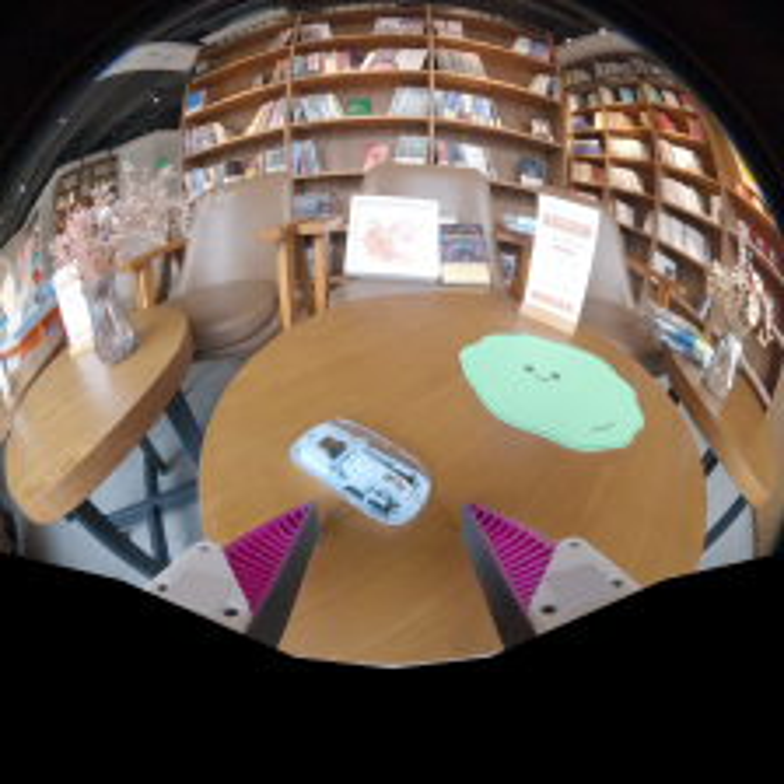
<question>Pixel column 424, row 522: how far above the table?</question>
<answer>It's 0 mm up.</answer>
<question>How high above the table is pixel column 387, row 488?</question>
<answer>Its height is 16 mm.</answer>
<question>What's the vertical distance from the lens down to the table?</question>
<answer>It's 199 mm up.</answer>
